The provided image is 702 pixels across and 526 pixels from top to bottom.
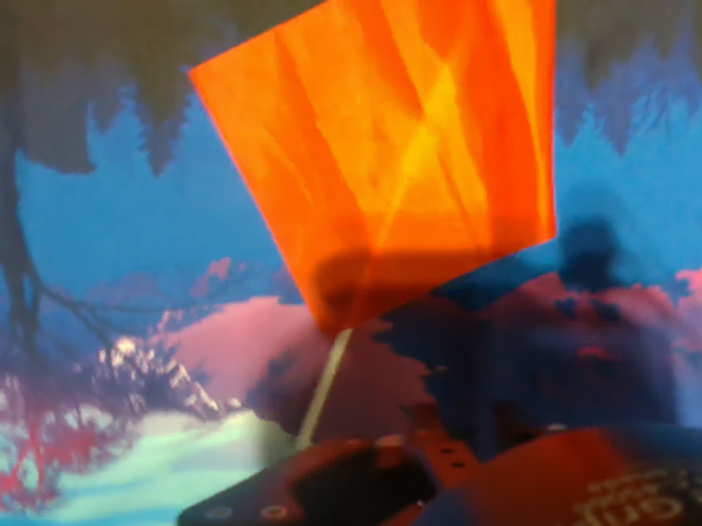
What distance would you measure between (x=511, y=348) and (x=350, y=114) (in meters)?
0.138

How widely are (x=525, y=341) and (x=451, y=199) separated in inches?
3.14

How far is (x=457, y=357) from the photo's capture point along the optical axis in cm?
32.5

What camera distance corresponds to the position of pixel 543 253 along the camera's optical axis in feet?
1.046

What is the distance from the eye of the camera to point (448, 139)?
30.9cm

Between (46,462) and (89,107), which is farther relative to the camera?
(46,462)

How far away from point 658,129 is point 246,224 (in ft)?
0.654

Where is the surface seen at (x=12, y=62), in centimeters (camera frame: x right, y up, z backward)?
(-15.3, 9.1, -30.2)

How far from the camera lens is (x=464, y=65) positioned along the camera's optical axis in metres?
0.304

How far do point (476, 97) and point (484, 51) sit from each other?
0.067ft

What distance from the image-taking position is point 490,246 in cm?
31.7

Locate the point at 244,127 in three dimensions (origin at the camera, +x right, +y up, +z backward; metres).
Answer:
(-0.049, 0.063, -0.307)

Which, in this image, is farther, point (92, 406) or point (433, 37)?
point (92, 406)

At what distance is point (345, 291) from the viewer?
12.57 inches

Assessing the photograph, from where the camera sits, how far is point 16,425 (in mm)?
326

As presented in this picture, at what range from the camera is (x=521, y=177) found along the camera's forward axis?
31.2 centimetres

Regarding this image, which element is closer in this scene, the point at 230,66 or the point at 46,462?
the point at 230,66

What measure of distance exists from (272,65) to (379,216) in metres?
0.085

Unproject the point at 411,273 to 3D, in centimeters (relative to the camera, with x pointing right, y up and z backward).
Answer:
(2.9, -0.5, -31.8)

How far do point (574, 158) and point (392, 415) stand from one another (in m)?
0.152

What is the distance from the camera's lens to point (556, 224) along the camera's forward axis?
317 millimetres
